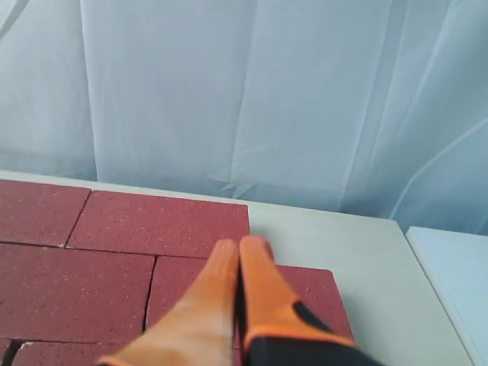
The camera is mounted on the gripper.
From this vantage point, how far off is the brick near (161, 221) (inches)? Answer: 21.2 inches
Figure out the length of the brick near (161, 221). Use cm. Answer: 23.5 centimeters
